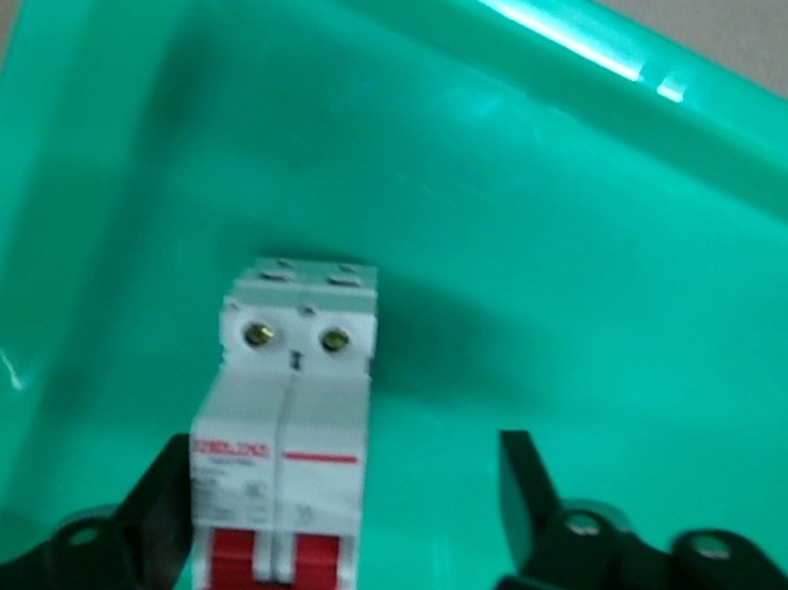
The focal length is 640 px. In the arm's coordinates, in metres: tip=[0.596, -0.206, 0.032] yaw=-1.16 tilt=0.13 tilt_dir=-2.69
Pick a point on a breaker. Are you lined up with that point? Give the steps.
Breaker: at (284, 449)
Spot straight below the gripper: (351, 454)
Gap right in the picture ≈ -0.011 m
Gap up in the picture ≈ 0.021 m
Picture right, in the arm's axes = (cos(yaw), sin(yaw)) = (cos(-1.16), sin(-1.16)) = (0.399, -0.917)
Picture up, in the arm's axes = (-sin(yaw), cos(yaw)) = (0.917, 0.399)
Move = gap right * picture right + gap up * picture up = -0.011 * (0.399, -0.917) + 0.021 * (0.917, 0.399) = (0.015, 0.018) m
New position = tip + move = (0.596, -0.206) + (0.015, 0.018) = (0.611, -0.188) m
Distance to move = sqrt(0.015^2 + 0.018^2) = 0.023 m
Lined up (within 0.02 m)? 0.023 >= 0.02, so no
